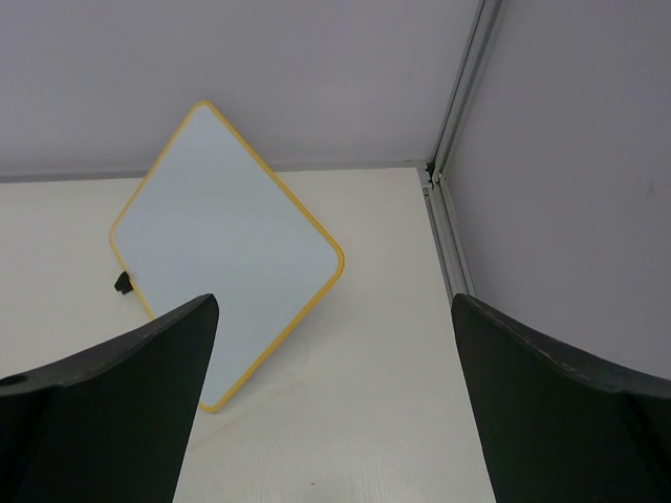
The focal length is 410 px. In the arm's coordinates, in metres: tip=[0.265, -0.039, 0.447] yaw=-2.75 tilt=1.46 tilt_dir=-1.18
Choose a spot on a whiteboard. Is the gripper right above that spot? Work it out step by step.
Whiteboard: at (211, 224)
Where the gripper would land: (326, 460)
Gap right in the picture ~ -0.160 m
Gap up in the picture ~ 0.274 m
Picture right, in the arm's axes = (cos(yaw), sin(yaw)) = (cos(-2.75), sin(-2.75)) = (-0.924, -0.382)
Picture up, in the arm's axes = (-sin(yaw), cos(yaw)) = (0.382, -0.924)
Move = gap right * picture right + gap up * picture up = -0.160 * (-0.924, -0.382) + 0.274 * (0.382, -0.924) = (0.253, -0.192) m
New position = tip + move = (0.265, -0.039) + (0.253, -0.192) = (0.518, -0.231) m
Distance to move = sqrt(0.253**2 + (-0.192)**2) = 0.318 m
Lined up (within 0.02 m)? 0.318 >= 0.02, so no
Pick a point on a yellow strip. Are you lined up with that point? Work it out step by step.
Yellow strip: at (280, 337)
Where the gripper would land: (326, 460)
Gap right in the picture ~ -0.058 m
Gap up in the picture ~ 0.124 m
Picture right, in the arm's axes = (cos(yaw), sin(yaw)) = (cos(-2.75), sin(-2.75)) = (-0.924, -0.382)
Picture up, in the arm's axes = (-sin(yaw), cos(yaw)) = (0.382, -0.924)
Move = gap right * picture right + gap up * picture up = -0.058 * (-0.924, -0.382) + 0.124 * (0.382, -0.924) = (0.101, -0.092) m
New position = tip + move = (0.265, -0.039) + (0.101, -0.092) = (0.366, -0.131) m
Distance to move = sqrt(0.101**2 + (-0.092)**2) = 0.137 m
Lined up (within 0.02 m)? 0.137 >= 0.02, so no
